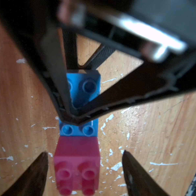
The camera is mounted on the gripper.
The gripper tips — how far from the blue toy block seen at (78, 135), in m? 0.023 m
